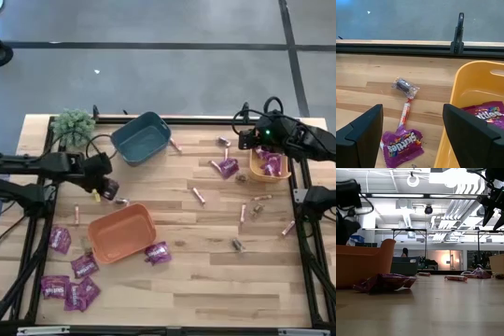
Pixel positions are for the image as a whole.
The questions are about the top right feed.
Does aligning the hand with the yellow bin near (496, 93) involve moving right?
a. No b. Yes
b.
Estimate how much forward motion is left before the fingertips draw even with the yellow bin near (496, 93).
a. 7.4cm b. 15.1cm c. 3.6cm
b.
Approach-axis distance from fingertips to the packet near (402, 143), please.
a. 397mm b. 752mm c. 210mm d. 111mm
d.
